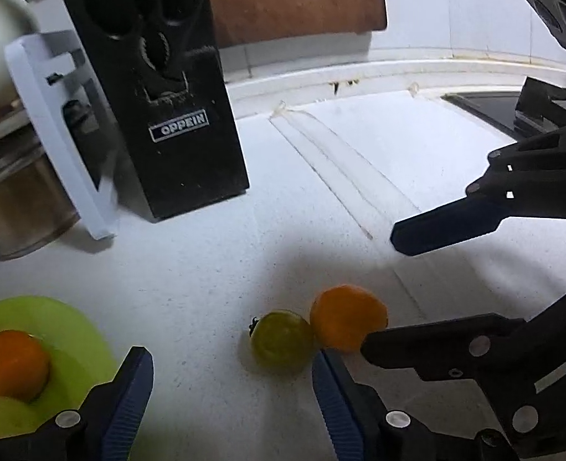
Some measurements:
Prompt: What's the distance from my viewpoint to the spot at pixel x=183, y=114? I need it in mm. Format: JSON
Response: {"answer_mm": 222}

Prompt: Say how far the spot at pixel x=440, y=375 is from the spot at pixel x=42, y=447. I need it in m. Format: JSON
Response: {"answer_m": 0.112}

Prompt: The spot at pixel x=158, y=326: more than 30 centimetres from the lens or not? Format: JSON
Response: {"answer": false}

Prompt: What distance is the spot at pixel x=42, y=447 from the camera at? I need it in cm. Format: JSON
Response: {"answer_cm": 5.1}

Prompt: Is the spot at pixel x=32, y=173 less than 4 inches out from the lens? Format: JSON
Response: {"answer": false}

